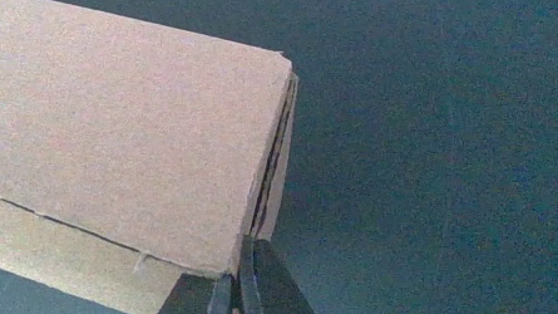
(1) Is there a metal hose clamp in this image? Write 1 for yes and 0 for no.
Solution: 0
